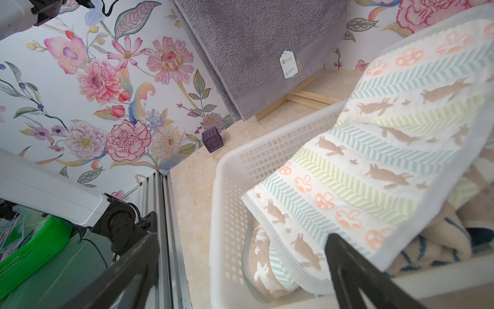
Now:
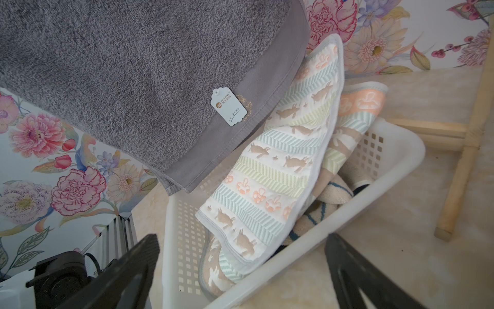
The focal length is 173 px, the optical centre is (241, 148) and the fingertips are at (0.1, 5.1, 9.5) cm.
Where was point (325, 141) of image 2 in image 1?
[457, 163]
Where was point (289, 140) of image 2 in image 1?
[375, 144]
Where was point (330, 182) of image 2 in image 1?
[445, 218]
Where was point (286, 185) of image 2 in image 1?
[369, 200]
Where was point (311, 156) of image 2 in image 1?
[420, 176]
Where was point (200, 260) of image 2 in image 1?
[244, 247]
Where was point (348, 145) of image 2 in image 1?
[487, 175]
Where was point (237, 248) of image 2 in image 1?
[296, 255]
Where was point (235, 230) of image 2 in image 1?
[291, 230]
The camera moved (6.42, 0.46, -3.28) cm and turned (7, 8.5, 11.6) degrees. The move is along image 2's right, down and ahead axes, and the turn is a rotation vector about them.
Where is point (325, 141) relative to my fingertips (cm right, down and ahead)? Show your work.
Match in image 1: (457, 163)
Lens distortion: small
Corrected for the turn = (457, 163) rotated by (-7, -8.5, -11.6) degrees = (403, 145)
Disparity in x = 403 - 325 = 78 px
Pixels from centre = 403 - 241 = 162 px
Depth = (focal length × move right - pixels from centre × move ahead) / disparity = (173 × 6.42 - 162 × (-3.28)) / 78 = (1110.66 - (-531.36)) / 78 = 1642.02 / 78 = 21.1 cm
Right of the camera = (x - centre x) × depth / focal length = (325 - 241) × 21.1 / 173 = 10.2 cm
Down from the camera = (y - centre y) × depth / focal length = (141 - 148) × 21.1 / 173 = -0.9 cm
From the fingertips = (right, down, depth) - fingertips = (10.2, -0.9, 21.1) - (0.1, 5.1, 9.5) = (10.1, -6.0, 11.6) cm
Between the fingers? no
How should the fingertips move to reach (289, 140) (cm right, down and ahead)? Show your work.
Match in image 1: (375, 144)
Lens distortion: small
Corrected for the turn = (375, 144) rotated by (-7, -8.5, -11.6) degrees = (337, 143)
Disparity in x = 337 - 289 = 48 px
Pixels from centre = 337 - 241 = 96 px
Depth = (focal length × move right - pixels from centre × move ahead) / disparity = (173 × 6.42 - 96 × (-3.28)) / 48 = (1110.66 - (-314.88)) / 48 = 1425.54 / 48 = 29.7 cm
Right of the camera ≈ 8.2 cm
Down from the camera ≈ -1.2 cm
From the fingertips = (right, down, depth) - fingertips = (8.2, -1.2, 29.7) - (0.1, 5.1, 9.5) = (8.1, -6.3, 20.2) cm
Between the fingers? no
